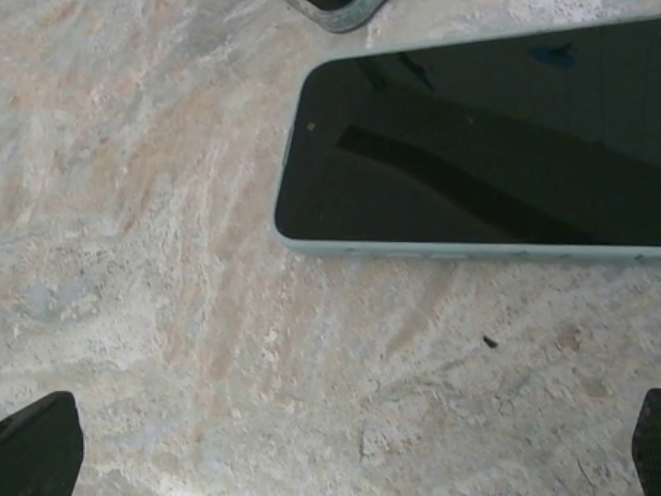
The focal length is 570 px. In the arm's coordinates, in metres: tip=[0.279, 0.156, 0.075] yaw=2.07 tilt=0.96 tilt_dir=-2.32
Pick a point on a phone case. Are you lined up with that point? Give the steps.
Phone case: pixel (346, 19)
Going straight down, the gripper lands at: (466, 443)
Error right in the picture ≈ -0.031 m
Error up in the picture ≈ 0.151 m
Picture right, in the arm's axes = (cos(yaw), sin(yaw)) = (cos(2.07), sin(2.07)) = (-0.479, 0.878)
Picture up, in the arm's axes = (-sin(yaw), cos(yaw)) = (-0.878, -0.479)
Move = error right × picture right + error up × picture up = -0.031 × (-0.479, 0.878) + 0.151 × (-0.878, -0.479) = (-0.118, -0.100) m
Goal = tip + move = (0.279, 0.156) + (-0.118, -0.100) = (0.161, 0.056) m
Distance to move = √((-0.118)² + (-0.100)²) = 0.155 m
Lined up (within 0.02 m)? 0.155 ≥ 0.02, so no
